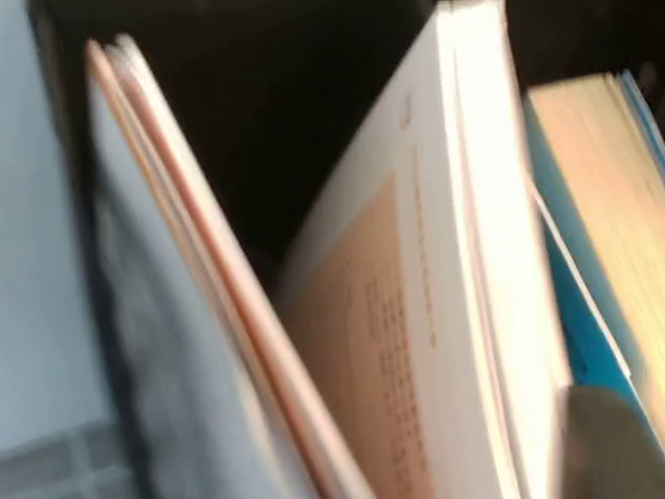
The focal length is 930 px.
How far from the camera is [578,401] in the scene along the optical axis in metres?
0.105

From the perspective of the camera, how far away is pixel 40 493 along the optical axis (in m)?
0.450

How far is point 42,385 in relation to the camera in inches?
16.40

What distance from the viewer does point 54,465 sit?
0.458m

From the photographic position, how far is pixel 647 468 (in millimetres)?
90

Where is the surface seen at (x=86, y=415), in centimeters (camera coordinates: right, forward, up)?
(-12.1, 46.3, -8.1)

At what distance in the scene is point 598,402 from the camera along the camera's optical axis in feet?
0.346

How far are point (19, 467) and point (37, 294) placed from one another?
0.458 feet

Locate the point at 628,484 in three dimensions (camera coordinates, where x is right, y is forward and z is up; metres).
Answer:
(0.027, 0.086, -0.021)

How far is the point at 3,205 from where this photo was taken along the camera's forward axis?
11.81 inches

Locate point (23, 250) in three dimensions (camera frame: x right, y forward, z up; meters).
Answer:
(-0.108, 0.326, 0.000)

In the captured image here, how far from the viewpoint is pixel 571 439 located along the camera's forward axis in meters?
0.097

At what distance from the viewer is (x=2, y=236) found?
0.314 metres
